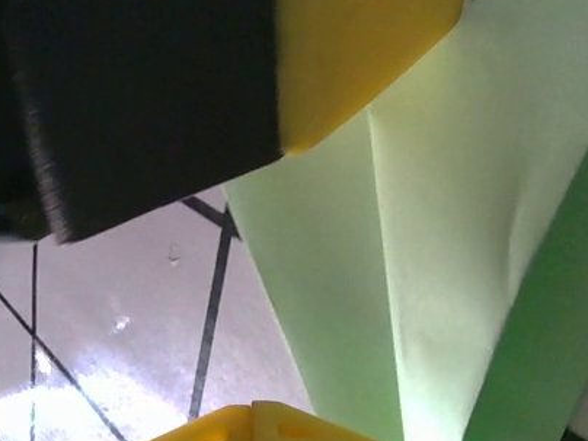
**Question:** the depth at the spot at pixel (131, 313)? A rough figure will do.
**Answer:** 18 cm

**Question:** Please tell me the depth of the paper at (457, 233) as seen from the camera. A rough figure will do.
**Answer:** 10 cm

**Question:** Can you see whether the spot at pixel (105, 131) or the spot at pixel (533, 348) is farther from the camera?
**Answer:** the spot at pixel (533, 348)

